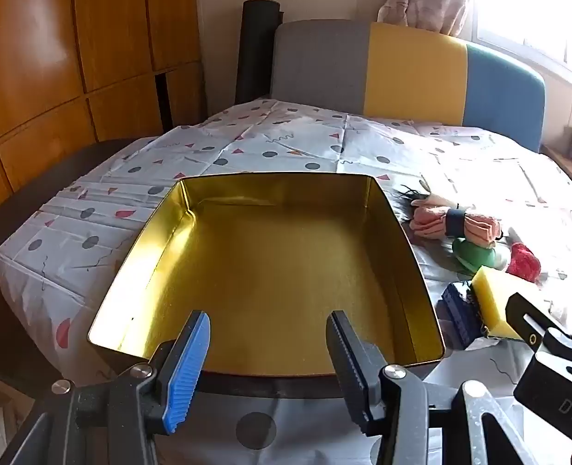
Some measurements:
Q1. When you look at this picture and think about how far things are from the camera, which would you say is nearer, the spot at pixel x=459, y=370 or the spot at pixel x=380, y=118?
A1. The spot at pixel x=459, y=370.

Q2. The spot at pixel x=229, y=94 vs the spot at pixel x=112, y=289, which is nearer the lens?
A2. The spot at pixel x=112, y=289.

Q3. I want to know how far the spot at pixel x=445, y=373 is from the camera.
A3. Approximately 20.5 centimetres.

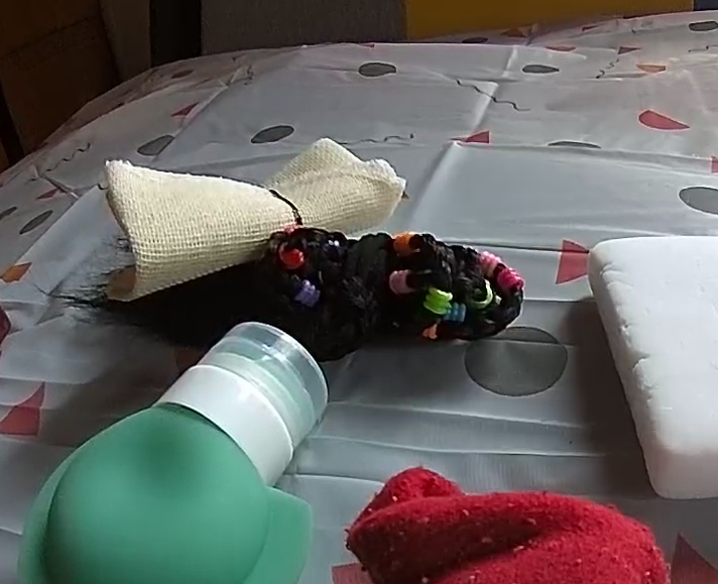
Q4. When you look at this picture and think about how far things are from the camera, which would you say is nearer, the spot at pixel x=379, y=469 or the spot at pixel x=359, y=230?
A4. The spot at pixel x=379, y=469.

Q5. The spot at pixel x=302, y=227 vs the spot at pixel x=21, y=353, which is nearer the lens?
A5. The spot at pixel x=302, y=227.

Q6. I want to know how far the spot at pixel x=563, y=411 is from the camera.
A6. Approximately 15.8 centimetres.

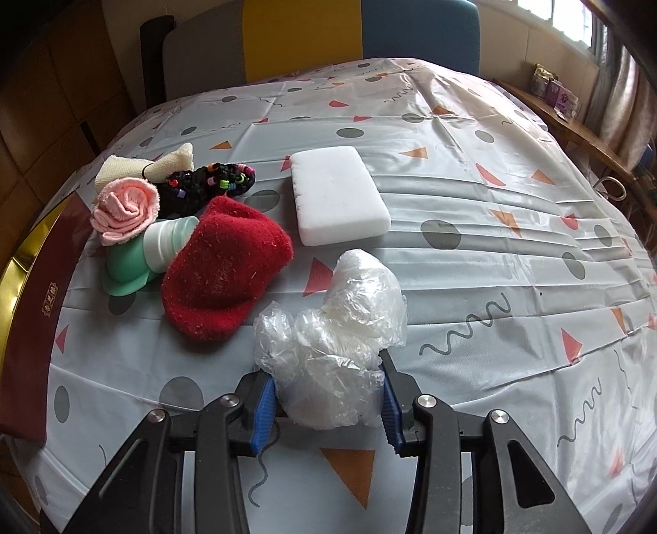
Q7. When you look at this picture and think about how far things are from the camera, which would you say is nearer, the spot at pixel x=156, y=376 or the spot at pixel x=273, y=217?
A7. The spot at pixel x=156, y=376.

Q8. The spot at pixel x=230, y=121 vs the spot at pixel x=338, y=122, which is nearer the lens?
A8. The spot at pixel x=338, y=122.

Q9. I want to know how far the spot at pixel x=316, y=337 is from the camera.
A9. Approximately 8.6 centimetres.

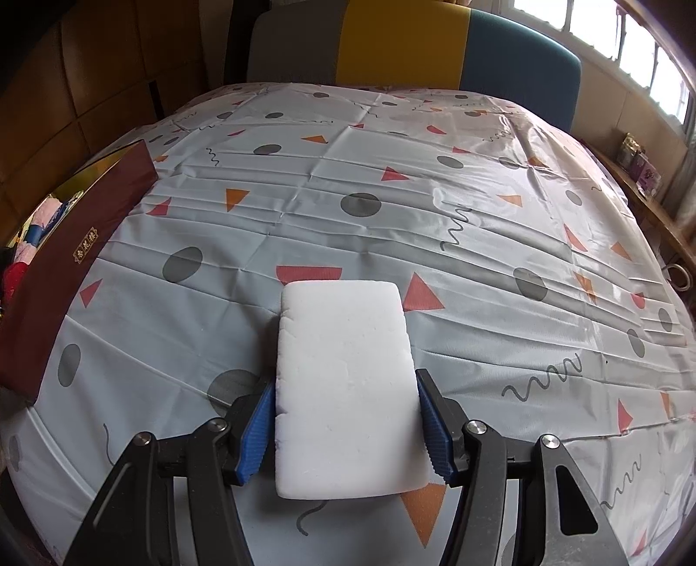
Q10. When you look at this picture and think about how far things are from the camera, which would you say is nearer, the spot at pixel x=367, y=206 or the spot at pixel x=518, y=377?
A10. The spot at pixel x=518, y=377.

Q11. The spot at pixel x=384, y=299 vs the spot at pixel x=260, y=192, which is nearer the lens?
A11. The spot at pixel x=384, y=299.

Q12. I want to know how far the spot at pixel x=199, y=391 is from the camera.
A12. Approximately 11.0 centimetres.

